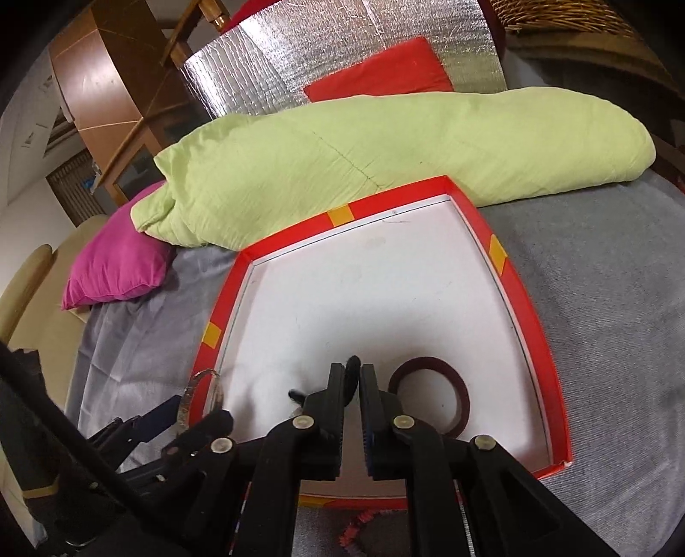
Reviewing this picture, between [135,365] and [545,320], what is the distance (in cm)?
53.5

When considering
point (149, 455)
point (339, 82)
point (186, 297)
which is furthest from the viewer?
point (339, 82)

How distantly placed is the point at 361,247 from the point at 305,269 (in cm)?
6.5

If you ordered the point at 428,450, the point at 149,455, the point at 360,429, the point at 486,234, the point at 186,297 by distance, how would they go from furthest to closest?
the point at 186,297
the point at 149,455
the point at 486,234
the point at 360,429
the point at 428,450

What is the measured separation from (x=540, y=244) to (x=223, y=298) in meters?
0.323

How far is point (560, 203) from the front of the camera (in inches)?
7.81

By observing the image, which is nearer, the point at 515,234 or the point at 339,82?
the point at 515,234

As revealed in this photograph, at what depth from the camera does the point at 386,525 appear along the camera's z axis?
10.1 cm

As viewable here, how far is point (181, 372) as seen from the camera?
10.19 inches

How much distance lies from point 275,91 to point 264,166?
25.48 inches

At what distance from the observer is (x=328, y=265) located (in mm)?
259

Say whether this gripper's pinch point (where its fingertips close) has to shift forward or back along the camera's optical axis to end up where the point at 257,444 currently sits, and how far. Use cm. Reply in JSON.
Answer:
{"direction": "back", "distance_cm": 5.8}

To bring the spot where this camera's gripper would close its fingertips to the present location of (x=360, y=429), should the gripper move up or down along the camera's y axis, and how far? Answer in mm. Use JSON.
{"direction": "down", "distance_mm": 41}

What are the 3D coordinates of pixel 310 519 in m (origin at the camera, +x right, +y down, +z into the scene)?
(-0.022, 0.130, 0.117)

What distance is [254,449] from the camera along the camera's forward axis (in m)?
0.068

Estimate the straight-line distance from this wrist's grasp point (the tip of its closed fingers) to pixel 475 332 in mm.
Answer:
84

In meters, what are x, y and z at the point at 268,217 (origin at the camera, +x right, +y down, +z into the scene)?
(-0.101, -0.107, 0.313)

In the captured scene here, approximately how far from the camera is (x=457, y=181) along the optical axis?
235mm

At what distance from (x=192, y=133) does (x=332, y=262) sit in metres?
0.397

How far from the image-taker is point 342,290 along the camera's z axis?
0.227 meters

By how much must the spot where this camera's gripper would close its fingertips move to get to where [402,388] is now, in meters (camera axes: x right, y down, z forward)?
(0.032, 0.015, 0.017)

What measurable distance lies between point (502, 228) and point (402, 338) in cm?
14.9

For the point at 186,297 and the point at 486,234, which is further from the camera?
the point at 186,297

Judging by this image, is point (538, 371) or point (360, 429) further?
point (360, 429)

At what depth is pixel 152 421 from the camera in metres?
0.144

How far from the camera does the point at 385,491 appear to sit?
0.377 feet

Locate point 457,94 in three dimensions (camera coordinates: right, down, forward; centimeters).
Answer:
(13.7, -25.7, 22.9)
